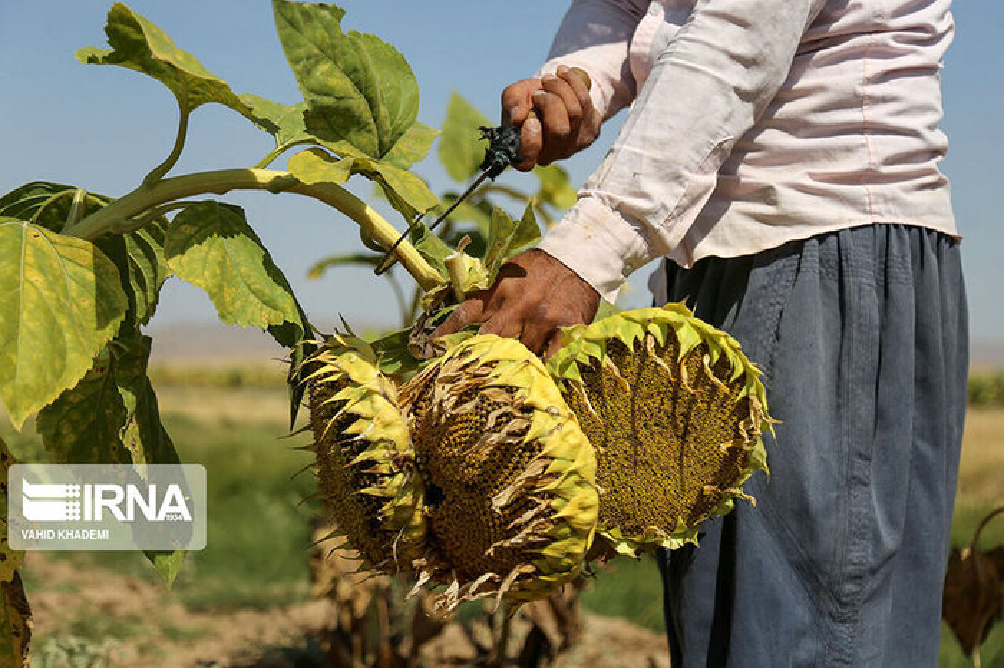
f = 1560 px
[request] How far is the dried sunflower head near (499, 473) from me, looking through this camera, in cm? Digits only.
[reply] 123.3
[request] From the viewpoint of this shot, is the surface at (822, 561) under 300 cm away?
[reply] Yes.
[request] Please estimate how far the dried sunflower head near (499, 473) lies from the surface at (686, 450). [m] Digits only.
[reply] 0.184
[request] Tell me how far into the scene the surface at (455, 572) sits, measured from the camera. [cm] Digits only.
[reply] 128.8
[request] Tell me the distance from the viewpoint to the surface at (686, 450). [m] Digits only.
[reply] 1.326
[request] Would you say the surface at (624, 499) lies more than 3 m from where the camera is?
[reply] No.
